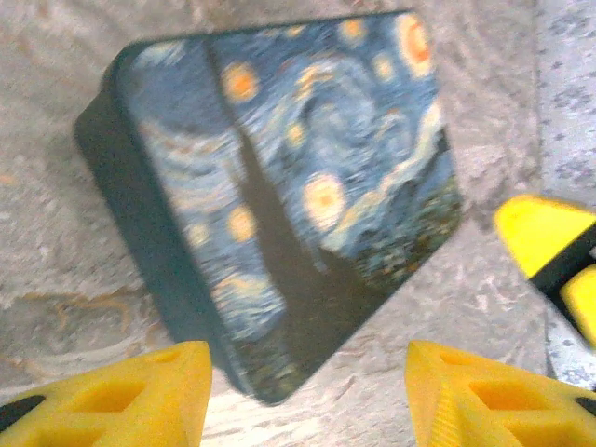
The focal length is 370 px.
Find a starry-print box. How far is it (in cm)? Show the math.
Pixel: (272, 167)
Edge pixels: (240, 30), (309, 374)
Apparent span = √((309 − 240)² + (374 − 30)²) = 351 px
Real span ≈ 12.8 cm
Distance from the camera = focal length × real span ÷ apparent span = 370 × 12.8 ÷ 351 = 13.5 cm
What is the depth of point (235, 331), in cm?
12.1
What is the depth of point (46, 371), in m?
0.148
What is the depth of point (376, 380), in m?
0.292
